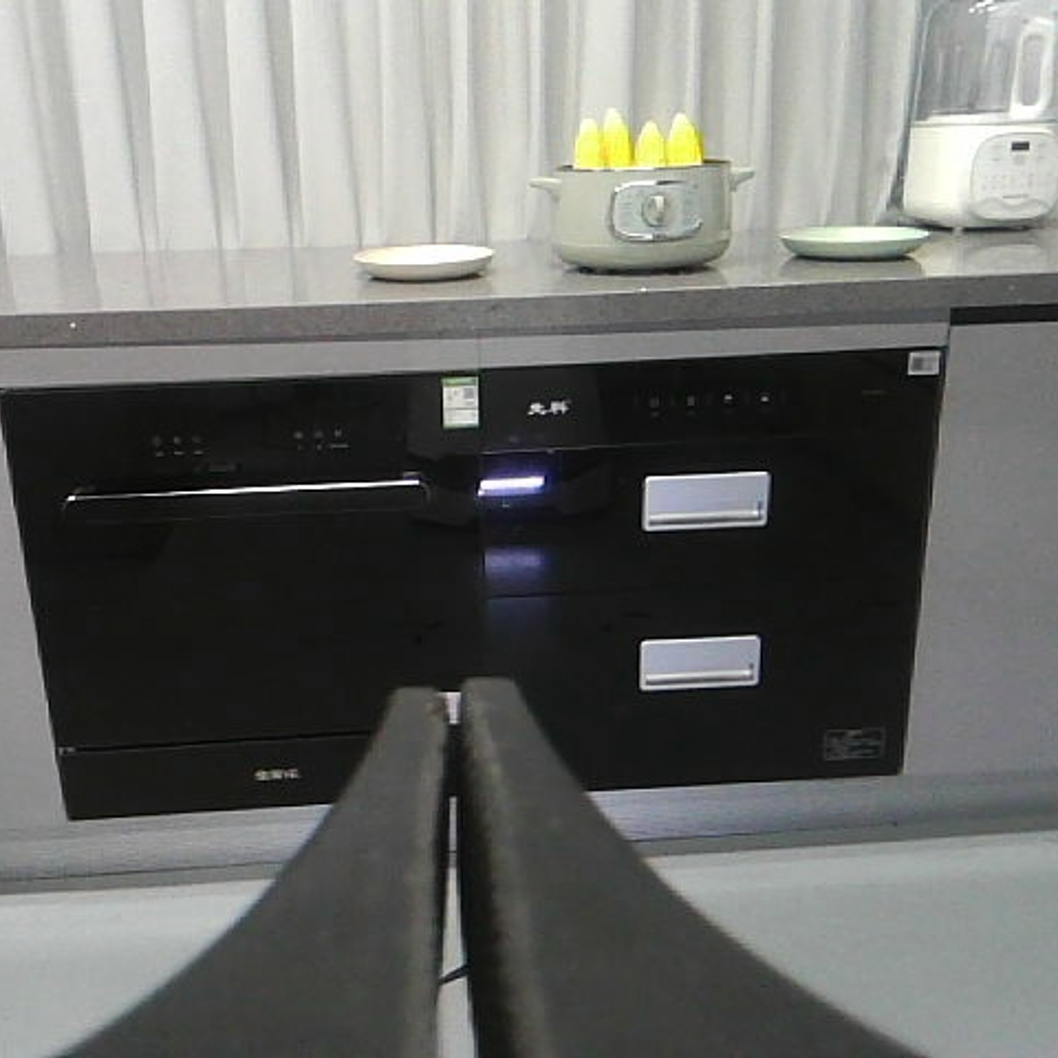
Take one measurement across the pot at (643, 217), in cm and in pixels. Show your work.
Real size: about 12.7 cm
Edge pixels: (642, 169), (646, 270)
Apparent size = sqrt((646 - 642)^2 + (270 - 169)^2) = 101 px
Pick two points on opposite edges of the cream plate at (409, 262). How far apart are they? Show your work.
Real size: about 17.7 cm
Edge pixels: (355, 262), (488, 262)
Apparent size = 488 - 355 = 133 px
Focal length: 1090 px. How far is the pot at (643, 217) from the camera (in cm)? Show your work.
Depth = focal length * real size / apparent size = 1090 * 12.7 / 101 = 137.1 cm
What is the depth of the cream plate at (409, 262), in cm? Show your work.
Depth = focal length * real size / apparent size = 1090 * 17.7 / 133 = 145.1 cm
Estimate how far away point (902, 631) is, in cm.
151.0
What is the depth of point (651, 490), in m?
1.424
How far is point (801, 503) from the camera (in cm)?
144.1
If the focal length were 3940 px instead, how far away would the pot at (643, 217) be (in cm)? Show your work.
Depth = focal length * real size / apparent size = 3940 * 12.7 / 101 = 495.4 cm
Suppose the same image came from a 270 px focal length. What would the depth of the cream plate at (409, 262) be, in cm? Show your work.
Depth = focal length * real size / apparent size = 270 * 17.7 / 133 = 35.9 cm
